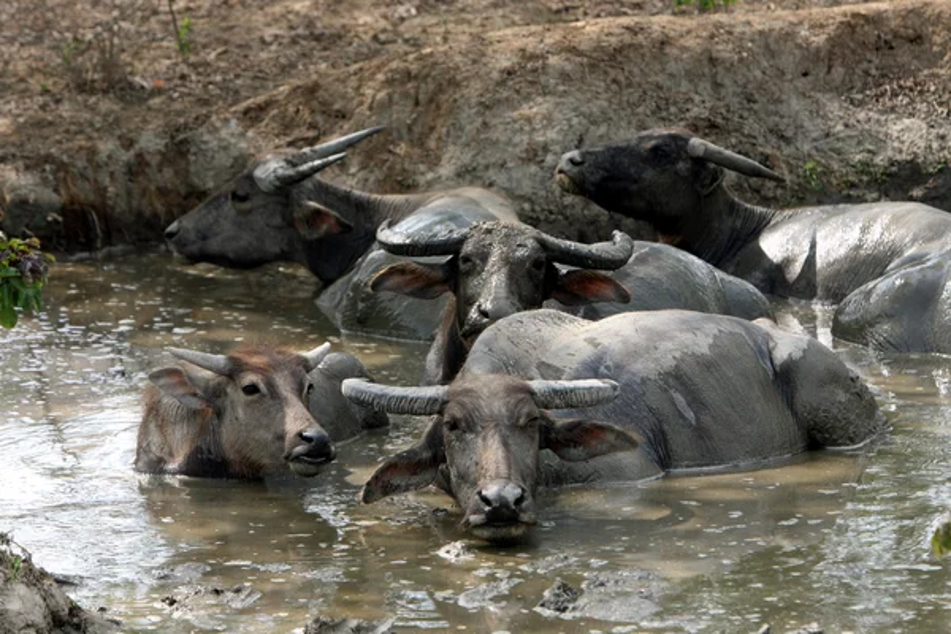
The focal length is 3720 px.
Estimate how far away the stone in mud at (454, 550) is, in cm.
1544.5
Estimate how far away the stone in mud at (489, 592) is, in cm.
1429.7
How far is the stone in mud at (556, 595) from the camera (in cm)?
1390.6
